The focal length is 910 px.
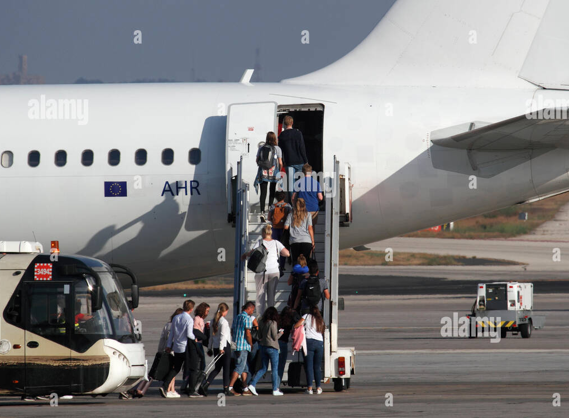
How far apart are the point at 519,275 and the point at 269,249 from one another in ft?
185

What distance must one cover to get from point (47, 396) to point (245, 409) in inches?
180

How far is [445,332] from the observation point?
32.7 metres

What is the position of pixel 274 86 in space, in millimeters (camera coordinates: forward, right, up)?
(23090, -253, 3104)

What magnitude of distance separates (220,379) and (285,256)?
4321 millimetres

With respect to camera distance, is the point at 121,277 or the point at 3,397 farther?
the point at 121,277

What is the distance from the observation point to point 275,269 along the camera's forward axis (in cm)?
1949

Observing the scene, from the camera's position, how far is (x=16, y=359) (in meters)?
16.6

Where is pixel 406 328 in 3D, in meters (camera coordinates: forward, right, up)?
(34.84, 4.66, -4.57)

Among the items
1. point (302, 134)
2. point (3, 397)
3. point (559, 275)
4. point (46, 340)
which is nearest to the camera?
point (46, 340)

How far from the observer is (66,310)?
56.0 feet

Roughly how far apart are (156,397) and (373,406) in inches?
201

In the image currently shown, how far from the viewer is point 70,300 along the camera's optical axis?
17.2m

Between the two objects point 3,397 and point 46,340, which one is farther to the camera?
point 3,397

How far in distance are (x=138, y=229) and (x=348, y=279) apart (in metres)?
46.5

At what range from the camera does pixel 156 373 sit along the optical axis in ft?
61.1

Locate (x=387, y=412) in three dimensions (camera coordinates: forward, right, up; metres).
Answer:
(14.67, 1.66, -3.27)

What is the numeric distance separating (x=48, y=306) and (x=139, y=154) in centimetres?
600

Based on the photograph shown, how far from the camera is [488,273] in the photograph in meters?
74.8

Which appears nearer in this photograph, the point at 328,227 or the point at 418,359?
the point at 328,227

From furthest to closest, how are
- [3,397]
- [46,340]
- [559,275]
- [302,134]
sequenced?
[559,275] → [302,134] → [3,397] → [46,340]

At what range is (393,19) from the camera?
2341cm

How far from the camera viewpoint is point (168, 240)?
22417 millimetres
